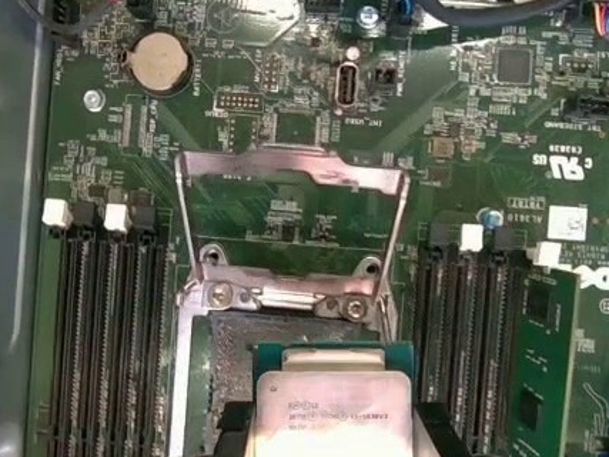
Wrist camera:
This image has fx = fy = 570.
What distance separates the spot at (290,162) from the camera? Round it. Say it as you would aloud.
Twenty centimetres.
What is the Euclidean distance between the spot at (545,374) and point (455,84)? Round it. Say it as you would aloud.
Ten centimetres.
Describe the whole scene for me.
A green circuit board is seen from above, with an open metal frame around a processor socket in the middle and rows of dark memory slots on both sides. A metal-topped processor is held by dark gripper fingers at the bottom, near the socket. A round coin battery sits toward the upper left.
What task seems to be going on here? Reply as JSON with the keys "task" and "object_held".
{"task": "installing or removing a processor at a motherboard socket", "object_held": "processor"}
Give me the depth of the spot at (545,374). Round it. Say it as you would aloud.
Seventeen centimetres.
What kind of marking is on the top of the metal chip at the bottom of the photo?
It has small lines of printed or engraved text on its silver surface.
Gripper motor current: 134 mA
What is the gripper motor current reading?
134 mA
